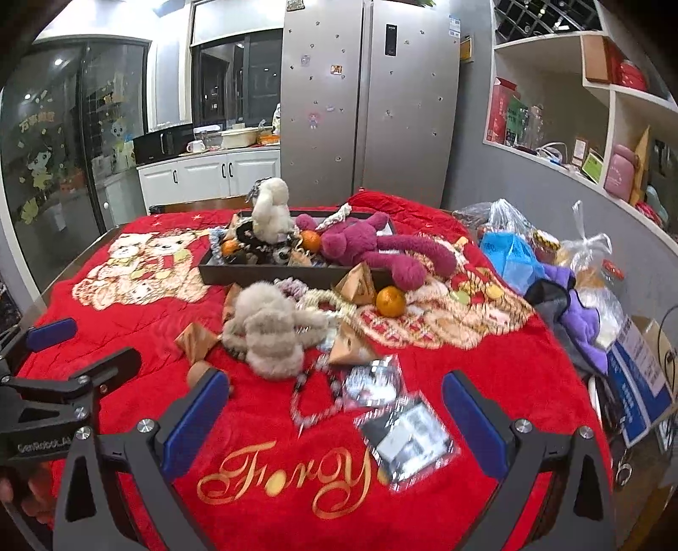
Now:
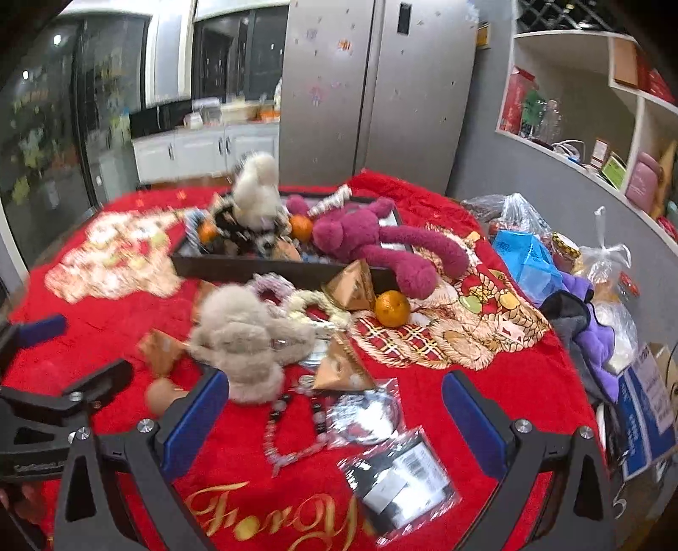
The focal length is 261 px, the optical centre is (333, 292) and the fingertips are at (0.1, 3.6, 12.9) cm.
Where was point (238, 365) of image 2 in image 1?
[269, 342]
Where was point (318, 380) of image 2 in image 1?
[333, 355]
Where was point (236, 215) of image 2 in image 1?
[254, 231]
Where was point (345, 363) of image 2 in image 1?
[354, 339]
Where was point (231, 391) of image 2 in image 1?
[261, 366]
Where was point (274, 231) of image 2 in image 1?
[288, 244]
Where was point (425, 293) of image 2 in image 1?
[416, 285]
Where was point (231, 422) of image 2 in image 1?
[260, 394]
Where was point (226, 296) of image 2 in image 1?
[256, 289]
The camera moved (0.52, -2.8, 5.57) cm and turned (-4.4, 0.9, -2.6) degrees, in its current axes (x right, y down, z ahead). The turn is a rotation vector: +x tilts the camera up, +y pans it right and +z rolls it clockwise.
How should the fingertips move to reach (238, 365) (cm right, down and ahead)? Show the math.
Same point in image 1: (269, 342)
Lens distortion: too large to triangulate
Depth ≈ 17.5 cm
Right of the camera ≈ -6.9 cm
Down from the camera ≈ 5.2 cm
Offset = (right, down, depth) - fingertips = (-6.9, 5.2, 17.5) - (0.1, 3.6, 12.9) = (-7.0, 1.6, 4.6) cm
Between the fingers? no
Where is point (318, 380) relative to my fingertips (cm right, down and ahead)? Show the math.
Same point in image 1: (333, 355)
Lens distortion: small
Without the rotation = (333, 355) rotated by (4.4, -0.9, 2.6) degrees = (327, 334)
Disparity in y = 334 - 380 = -46 px
Pixels from centre = 334 - 292 = 42 px
Depth = (focal length × move down - pixels from centre × move ahead) / disparity = (261 × (-2.8) - 42 × 5.57) / (-46) = (-730.8 - 233.94) / (-46) = -964.74 / (-46) = 21.0 cm
Right of the camera ≈ -1.3 cm
Down from the camera ≈ 7.3 cm
Offset = (right, down, depth) - fingertips = (-1.3, 7.3, 21.0) - (0.1, 3.6, 12.9) = (-1.4, 3.7, 8.1) cm
Between the fingers? no
